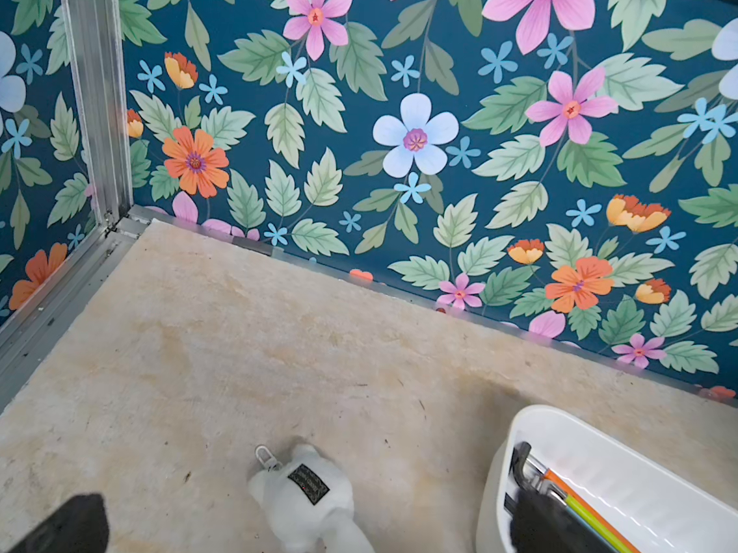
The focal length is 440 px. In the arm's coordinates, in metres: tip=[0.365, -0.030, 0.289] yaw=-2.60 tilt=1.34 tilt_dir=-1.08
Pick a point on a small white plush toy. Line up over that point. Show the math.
Small white plush toy: at (309, 512)
Spot straight below the gripper: below the picture
Error right in the picture ≈ 0.046 m
Error up in the picture ≈ 0.095 m
Picture right, in the arm's axes = (cos(yaw), sin(yaw)) = (cos(-2.60), sin(-2.60)) = (-0.857, -0.516)
Picture up, in the arm's axes = (-sin(yaw), cos(yaw)) = (0.516, -0.857)
Move = error right × picture right + error up × picture up = 0.046 × (-0.857, -0.516) + 0.095 × (0.516, -0.857) = (0.010, -0.105) m
Goal = tip + move = (0.365, -0.030) + (0.010, -0.105) = (0.375, -0.135) m
Length of the move = √(0.010² + (-0.105)²) = 0.105 m
Lined up to begin with (within 0.02 m)? 0.105 ≥ 0.02, so no
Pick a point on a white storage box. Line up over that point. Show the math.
White storage box: at (498, 524)
Spot straight below the gripper: below the picture
Error right in the picture ≈ 0.188 m
Error up in the picture ≈ 0.093 m
Picture right, in the arm's axes = (cos(yaw), sin(yaw)) = (cos(-2.60), sin(-2.60)) = (-0.857, -0.516)
Picture up, in the arm's axes = (-sin(yaw), cos(yaw)) = (0.516, -0.857)
Move = error right × picture right + error up × picture up = 0.188 × (-0.857, -0.516) + 0.093 × (0.516, -0.857) = (-0.113, -0.177) m
Goal = tip + move = (0.365, -0.030) + (-0.113, -0.177) = (0.252, -0.207) m
Length of the move = √((-0.113)² + (-0.177)²) = 0.210 m
Lined up to begin with (within 0.02 m)? 0.210 ≥ 0.02, so no
